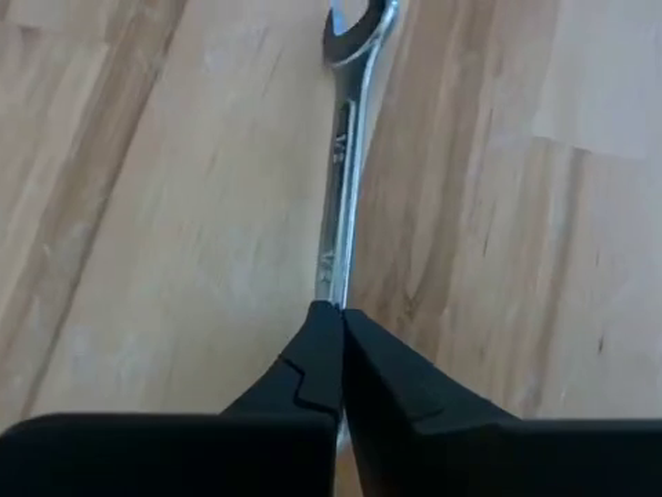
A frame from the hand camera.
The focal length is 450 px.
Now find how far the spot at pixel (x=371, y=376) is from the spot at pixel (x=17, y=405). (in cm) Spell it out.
eleven centimetres

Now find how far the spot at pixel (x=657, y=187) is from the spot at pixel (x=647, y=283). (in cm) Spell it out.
three centimetres

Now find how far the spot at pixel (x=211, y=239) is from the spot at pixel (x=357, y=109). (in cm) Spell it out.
six centimetres

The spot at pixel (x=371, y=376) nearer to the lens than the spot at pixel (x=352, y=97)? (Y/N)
Y

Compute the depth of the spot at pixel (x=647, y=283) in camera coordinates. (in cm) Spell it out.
thirteen centimetres

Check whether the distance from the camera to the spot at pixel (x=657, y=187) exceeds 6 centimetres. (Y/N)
Y

